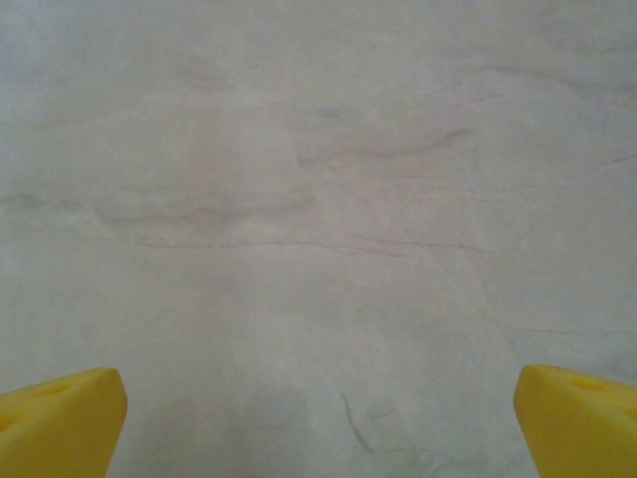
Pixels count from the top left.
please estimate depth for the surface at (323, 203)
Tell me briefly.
The distance between the lens and the surface at (323, 203) is 18.0 cm.
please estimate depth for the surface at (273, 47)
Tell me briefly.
The distance between the lens and the surface at (273, 47) is 21.8 cm.
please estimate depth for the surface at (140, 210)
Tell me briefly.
The distance between the lens and the surface at (140, 210) is 16.8 cm.
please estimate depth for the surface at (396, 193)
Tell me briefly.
The distance between the lens and the surface at (396, 193) is 18.6 cm.
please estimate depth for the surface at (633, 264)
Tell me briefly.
The distance between the lens and the surface at (633, 264) is 18.4 cm.
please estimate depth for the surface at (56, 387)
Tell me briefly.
The distance between the lens and the surface at (56, 387) is 8.1 cm.
